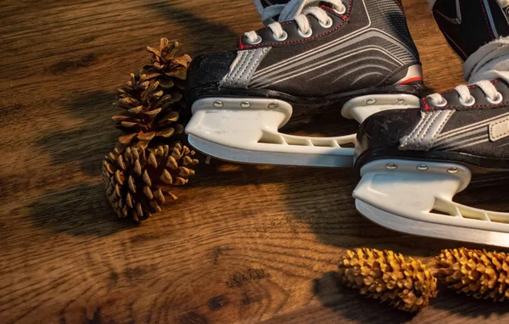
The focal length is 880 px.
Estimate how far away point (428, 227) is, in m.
0.827
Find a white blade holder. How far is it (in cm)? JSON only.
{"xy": [264, 136], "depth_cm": 89.8}
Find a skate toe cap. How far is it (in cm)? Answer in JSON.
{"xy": [383, 134], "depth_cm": 83.0}
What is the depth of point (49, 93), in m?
1.024
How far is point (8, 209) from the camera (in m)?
0.893
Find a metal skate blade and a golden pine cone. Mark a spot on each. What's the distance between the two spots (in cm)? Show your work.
Metal skate blade: pixel (271, 155), depth ≈ 89.0 cm
Golden pine cone: pixel (388, 278), depth ≈ 77.8 cm
Offset across the image ≈ 14.9 cm
Depth offset = 89.0 - 77.8 = 11.2 cm
Total distance = sqrt(offset across the image^2 + depth offset^2) = sqrt(14.9^2 + 11.2^2) = 18.6 cm
